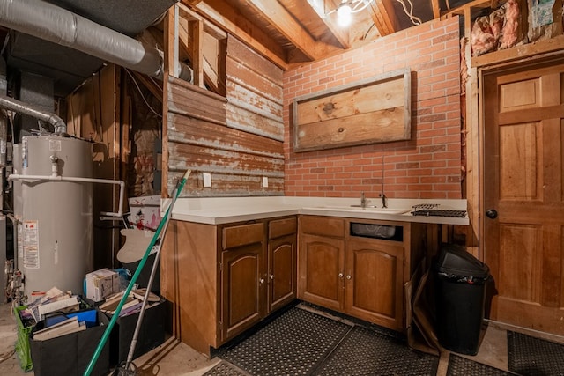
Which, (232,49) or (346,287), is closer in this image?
(346,287)

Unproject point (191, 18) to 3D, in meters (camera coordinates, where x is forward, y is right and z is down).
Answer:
(2.15, -0.75, -1.41)

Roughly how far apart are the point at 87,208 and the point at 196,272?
1.34 m

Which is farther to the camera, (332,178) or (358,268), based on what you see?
(332,178)

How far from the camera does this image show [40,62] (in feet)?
8.29

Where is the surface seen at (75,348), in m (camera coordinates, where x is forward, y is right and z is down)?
(1.43, -1.14, 0.88)

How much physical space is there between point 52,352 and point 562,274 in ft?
11.0

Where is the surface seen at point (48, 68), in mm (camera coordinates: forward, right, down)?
(2639, -2372, -1219)

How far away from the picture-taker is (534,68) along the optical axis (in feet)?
6.51

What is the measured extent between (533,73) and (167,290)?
3.23 metres

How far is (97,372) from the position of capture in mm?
1470

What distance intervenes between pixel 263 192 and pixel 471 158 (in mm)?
1919

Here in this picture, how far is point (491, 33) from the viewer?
209 cm

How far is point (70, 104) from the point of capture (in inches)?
142

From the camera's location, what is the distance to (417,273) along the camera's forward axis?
194cm

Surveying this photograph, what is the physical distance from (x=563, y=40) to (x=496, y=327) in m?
2.18

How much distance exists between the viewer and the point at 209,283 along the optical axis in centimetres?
167

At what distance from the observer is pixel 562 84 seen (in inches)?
75.1

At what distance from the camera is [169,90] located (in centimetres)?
197

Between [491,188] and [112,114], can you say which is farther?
[112,114]

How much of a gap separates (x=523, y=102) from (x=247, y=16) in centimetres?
251
